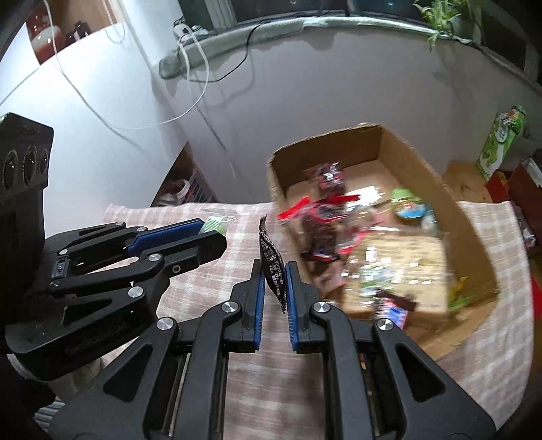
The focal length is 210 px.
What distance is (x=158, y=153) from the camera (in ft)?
1.803

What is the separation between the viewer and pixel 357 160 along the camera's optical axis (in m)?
0.273

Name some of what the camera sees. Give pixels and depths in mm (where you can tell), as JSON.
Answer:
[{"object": "open cardboard box", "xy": [467, 230]}, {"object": "black patterned sachet", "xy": [271, 260], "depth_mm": 115}]

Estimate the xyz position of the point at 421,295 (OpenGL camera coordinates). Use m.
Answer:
(0.127, -0.070, -0.134)

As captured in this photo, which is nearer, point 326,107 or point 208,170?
point 326,107

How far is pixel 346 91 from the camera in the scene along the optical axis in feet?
1.494

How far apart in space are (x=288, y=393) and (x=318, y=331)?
14.7cm

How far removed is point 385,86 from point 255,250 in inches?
20.38

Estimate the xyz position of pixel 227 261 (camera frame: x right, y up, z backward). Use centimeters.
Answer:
(-5.3, -5.6, -24.0)

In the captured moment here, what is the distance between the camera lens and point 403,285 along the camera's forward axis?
0.473 feet

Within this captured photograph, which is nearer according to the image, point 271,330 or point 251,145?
point 271,330

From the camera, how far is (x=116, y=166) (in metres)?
0.402

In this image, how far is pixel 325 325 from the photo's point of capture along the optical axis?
2.73 inches

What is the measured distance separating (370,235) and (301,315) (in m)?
0.129

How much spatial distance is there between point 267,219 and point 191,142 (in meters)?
0.578

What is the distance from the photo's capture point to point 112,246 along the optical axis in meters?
0.112

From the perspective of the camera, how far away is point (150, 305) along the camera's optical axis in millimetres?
75

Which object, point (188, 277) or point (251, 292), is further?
point (188, 277)
